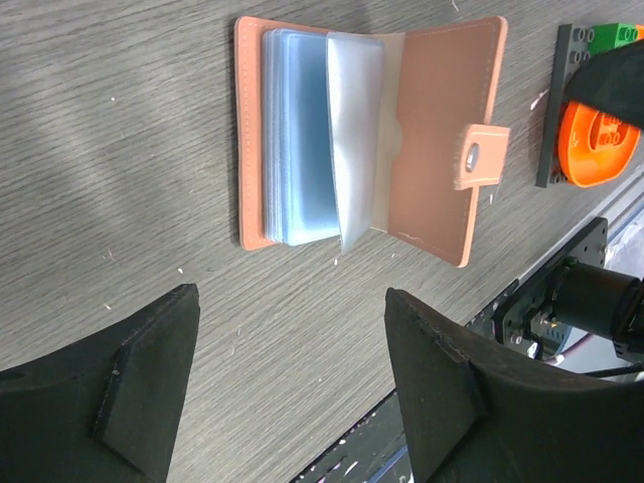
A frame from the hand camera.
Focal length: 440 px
Question: Find the distance between the surface at column 584, row 226 and the camera. [cm] Leave out the unit.
Answer: 47.4

Question: What's the range from the camera to the surface at column 420, row 157 (cm)? Leave out the unit.
Answer: 21.2

Question: Check if the orange block at pixel column 598, row 141 is closer to camera than the surface at column 134, row 264.
Answer: no

Question: Determine whether the surface at column 254, row 170 or the surface at column 330, row 344 is closer to the camera.
Answer: surface at column 254, row 170

Question: From this vantage point, how far off is the surface at column 489, row 82 (cm)? Leave out the unit.
Answer: 18.0

Question: What depth does the camera see the surface at column 144, row 197 at (cm)? Leave out the unit.
Answer: 18.0

